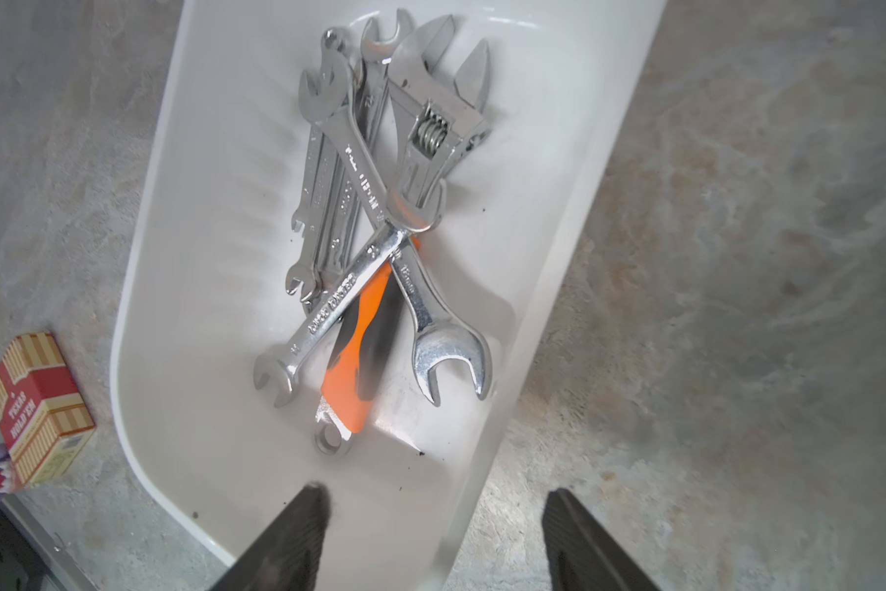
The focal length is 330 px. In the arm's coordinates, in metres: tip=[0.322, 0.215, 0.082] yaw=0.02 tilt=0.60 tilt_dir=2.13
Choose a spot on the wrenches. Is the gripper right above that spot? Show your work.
Wrenches: pixel (367, 200)
Going straight down, the gripper lands at: (484, 427)
Offset right in the image ~ -0.056 m
Offset up in the image ~ 0.103 m
Image right, in the arm's axes = (cos(yaw), sin(yaw)) = (cos(0.02), sin(0.02)) = (1.000, 0.020)
Image up, in the arm's axes = (-sin(yaw), cos(yaw)) = (-0.020, 1.000)
Move = offset right * image right + offset up * image up = -0.056 * (1.000, 0.020) + 0.103 * (-0.020, 1.000) = (-0.058, 0.102) m
Target = tip + move = (0.322, 0.215) + (-0.058, 0.102) = (0.264, 0.317) m
Length of the move = sqrt((-0.058)**2 + 0.102**2) = 0.117 m
Lined up (within 0.02 m)? 0.117 >= 0.02, so no
